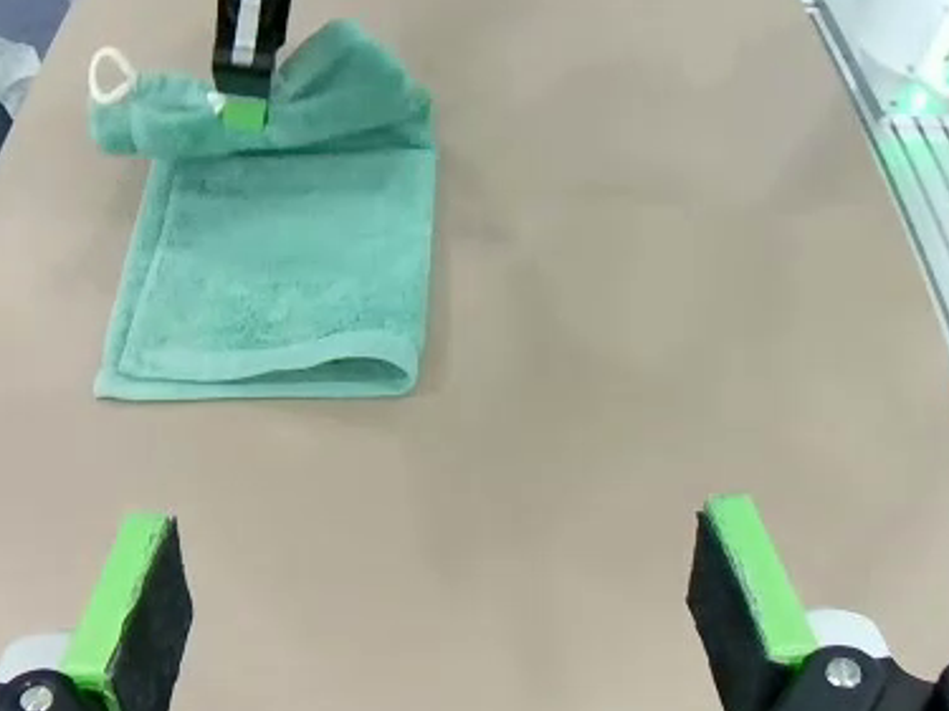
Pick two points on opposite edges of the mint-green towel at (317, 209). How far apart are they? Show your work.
Physical size: about 17.9 cm
Edge pixels: (141, 211), (432, 208)
Apparent size = sqrt((432 - 141)^2 + (211 - 208)^2) = 291 px
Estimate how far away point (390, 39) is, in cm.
65.1
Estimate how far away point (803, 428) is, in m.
0.441
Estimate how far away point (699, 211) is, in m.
0.538
